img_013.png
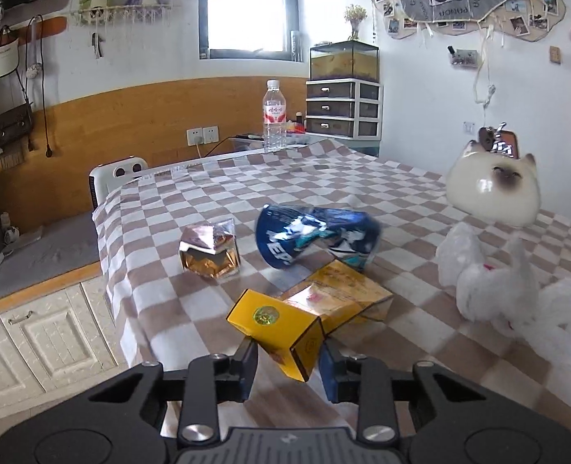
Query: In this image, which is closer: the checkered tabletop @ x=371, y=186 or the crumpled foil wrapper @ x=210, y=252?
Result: crumpled foil wrapper
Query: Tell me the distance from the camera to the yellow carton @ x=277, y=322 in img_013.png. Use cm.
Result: 14
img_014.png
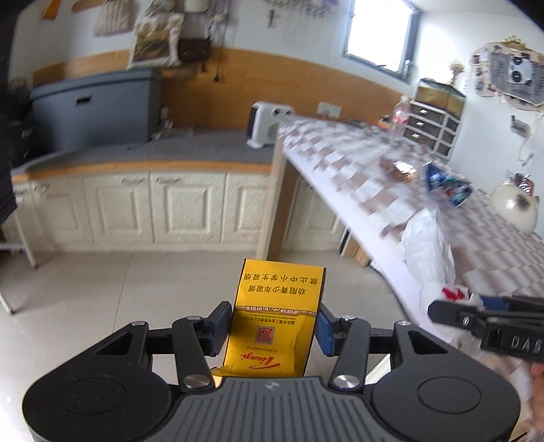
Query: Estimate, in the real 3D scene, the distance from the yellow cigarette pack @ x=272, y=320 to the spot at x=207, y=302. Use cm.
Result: 97
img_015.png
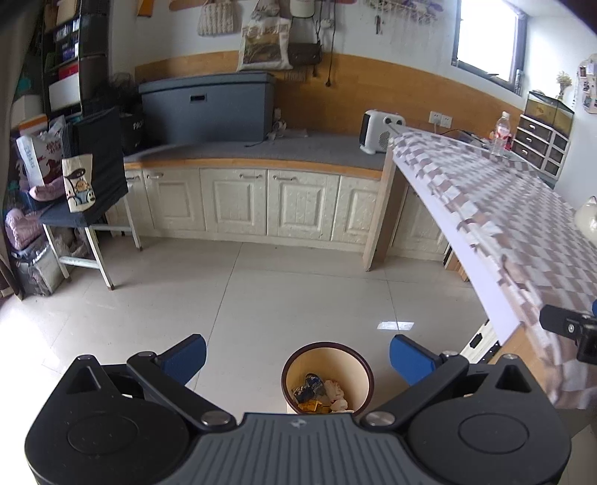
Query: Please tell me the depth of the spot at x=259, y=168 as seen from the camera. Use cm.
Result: 124
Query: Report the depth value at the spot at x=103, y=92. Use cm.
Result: 102
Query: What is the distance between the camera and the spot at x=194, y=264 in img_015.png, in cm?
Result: 138
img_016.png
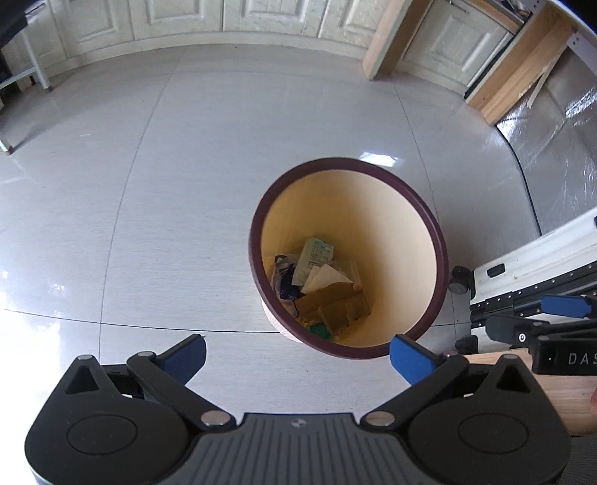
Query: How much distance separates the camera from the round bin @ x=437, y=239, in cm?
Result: 34
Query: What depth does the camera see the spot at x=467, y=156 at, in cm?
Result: 78
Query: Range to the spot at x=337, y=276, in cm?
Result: 51
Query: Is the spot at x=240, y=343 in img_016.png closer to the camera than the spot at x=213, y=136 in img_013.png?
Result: Yes
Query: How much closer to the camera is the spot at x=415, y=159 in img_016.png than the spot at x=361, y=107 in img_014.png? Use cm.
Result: 82
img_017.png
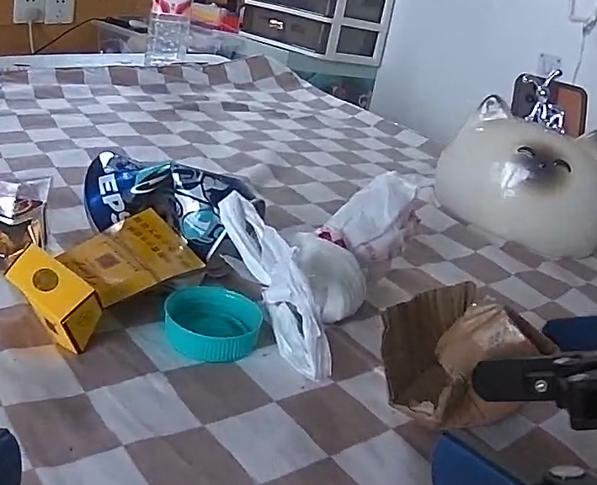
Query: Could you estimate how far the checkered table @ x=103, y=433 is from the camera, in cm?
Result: 24
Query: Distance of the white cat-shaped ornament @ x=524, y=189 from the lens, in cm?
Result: 52
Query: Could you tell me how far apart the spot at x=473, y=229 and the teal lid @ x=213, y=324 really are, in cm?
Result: 30
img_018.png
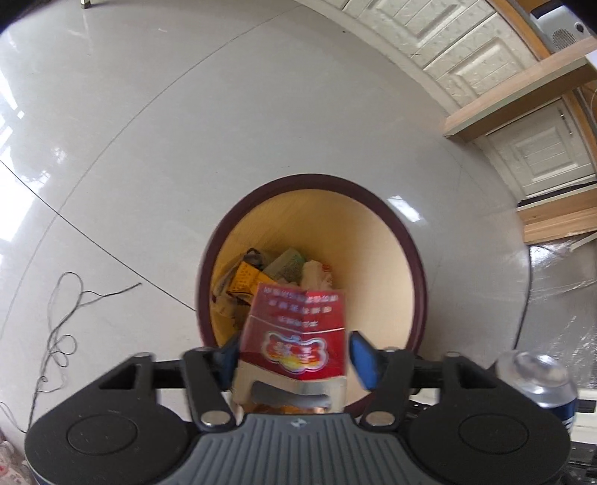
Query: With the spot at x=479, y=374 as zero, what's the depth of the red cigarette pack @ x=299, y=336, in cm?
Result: 5
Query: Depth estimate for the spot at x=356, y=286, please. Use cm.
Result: 41
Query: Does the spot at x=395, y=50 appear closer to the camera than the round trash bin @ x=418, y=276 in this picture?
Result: No
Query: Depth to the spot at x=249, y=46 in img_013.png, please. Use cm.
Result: 154
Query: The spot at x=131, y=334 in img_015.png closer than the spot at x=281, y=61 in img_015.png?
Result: Yes
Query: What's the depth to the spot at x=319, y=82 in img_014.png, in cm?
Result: 138
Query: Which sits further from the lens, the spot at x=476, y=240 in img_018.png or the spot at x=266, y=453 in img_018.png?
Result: spot at x=476, y=240 in img_018.png
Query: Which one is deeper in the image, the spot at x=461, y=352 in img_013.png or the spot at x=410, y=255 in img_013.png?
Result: spot at x=410, y=255 in img_013.png
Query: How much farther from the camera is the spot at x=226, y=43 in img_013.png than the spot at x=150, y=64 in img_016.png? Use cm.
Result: 78
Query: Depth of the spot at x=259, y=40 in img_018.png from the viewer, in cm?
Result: 56
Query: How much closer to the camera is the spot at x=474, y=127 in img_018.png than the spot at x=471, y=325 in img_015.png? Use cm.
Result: 44
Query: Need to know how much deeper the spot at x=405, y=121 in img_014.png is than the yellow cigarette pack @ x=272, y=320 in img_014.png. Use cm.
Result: 68
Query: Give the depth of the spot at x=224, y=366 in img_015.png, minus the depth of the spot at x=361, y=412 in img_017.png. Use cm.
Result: 68
